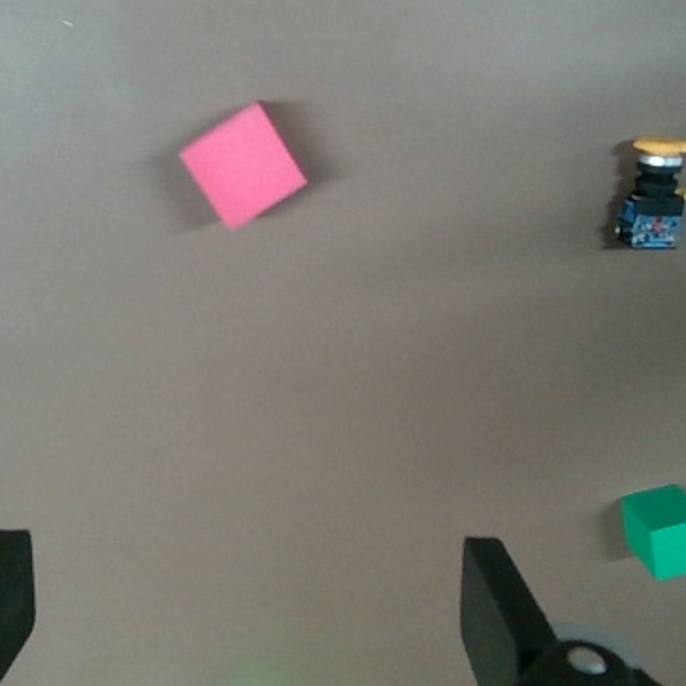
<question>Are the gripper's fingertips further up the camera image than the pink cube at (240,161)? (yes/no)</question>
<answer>No</answer>
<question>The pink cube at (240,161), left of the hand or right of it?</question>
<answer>Left</answer>
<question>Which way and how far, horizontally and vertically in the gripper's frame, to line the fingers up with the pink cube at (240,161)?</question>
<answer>Left: 1.0 in, then up: 4.9 in</answer>
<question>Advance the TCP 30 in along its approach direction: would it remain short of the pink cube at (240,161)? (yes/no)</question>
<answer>No</answer>
